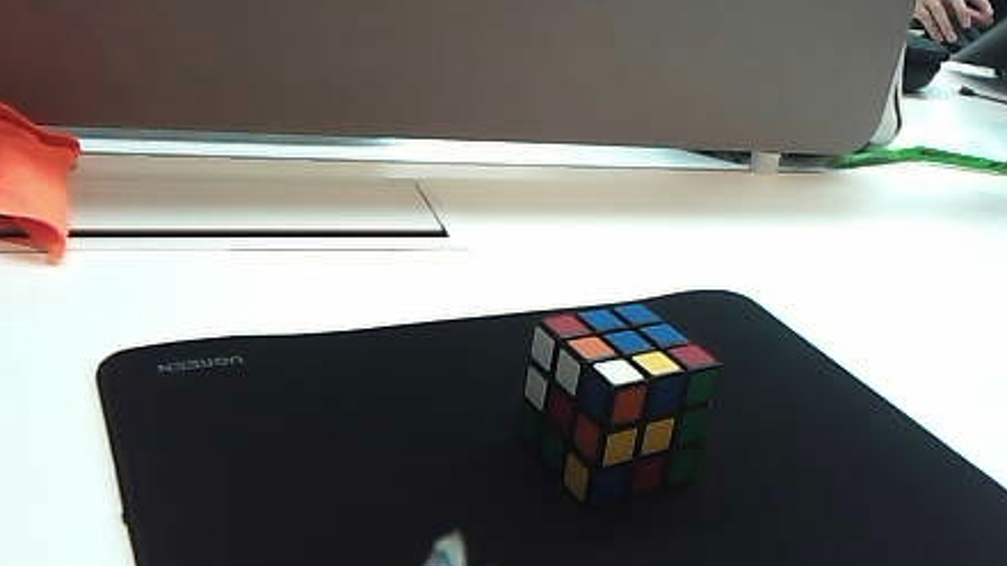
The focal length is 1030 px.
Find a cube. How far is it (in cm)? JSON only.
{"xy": [619, 386], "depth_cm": 40.2}
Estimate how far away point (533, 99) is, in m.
0.78
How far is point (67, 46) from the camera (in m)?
0.66
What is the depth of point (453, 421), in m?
0.45
